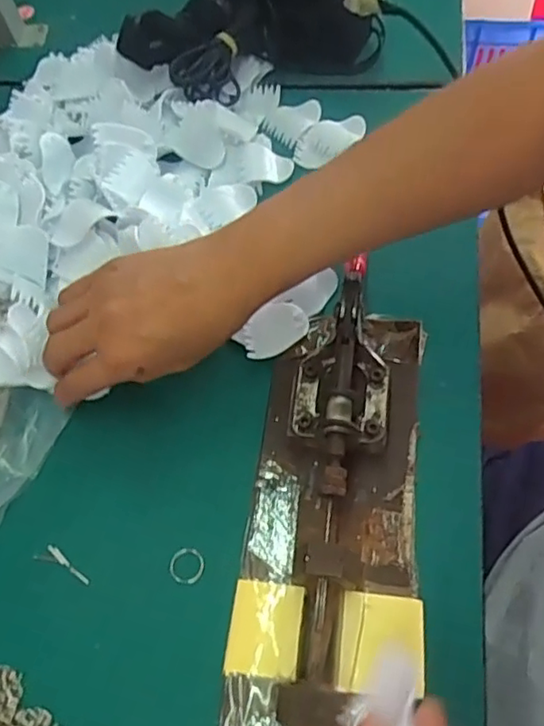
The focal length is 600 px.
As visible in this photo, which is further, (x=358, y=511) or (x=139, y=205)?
(x=139, y=205)

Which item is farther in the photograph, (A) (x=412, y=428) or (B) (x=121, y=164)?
(B) (x=121, y=164)

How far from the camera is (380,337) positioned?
0.416 m

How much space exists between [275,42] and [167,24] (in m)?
0.090

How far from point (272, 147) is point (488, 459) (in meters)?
0.345

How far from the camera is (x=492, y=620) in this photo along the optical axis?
1.440ft

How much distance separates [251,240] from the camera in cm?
34.4

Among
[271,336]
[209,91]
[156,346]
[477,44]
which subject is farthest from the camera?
[477,44]

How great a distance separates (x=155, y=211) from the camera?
17.78 inches

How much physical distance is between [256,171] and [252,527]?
0.278m

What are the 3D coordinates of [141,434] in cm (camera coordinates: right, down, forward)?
(-9.3, 5.2, 42.8)

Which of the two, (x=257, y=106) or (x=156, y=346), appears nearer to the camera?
(x=156, y=346)

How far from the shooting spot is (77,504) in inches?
16.10

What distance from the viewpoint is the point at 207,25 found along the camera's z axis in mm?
529

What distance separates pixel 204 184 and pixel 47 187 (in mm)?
122

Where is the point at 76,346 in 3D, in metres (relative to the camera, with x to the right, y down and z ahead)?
(-0.120, -0.010, 0.371)

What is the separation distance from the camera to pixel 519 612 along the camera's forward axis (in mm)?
421

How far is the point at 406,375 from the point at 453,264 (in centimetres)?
9.2

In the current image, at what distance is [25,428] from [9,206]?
17.0 centimetres

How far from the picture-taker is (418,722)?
20.4 centimetres

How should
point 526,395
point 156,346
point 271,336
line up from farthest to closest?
point 526,395, point 271,336, point 156,346

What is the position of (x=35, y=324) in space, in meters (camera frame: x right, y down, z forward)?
(-0.160, -0.026, 0.411)

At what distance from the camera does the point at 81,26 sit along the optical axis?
2.453 ft
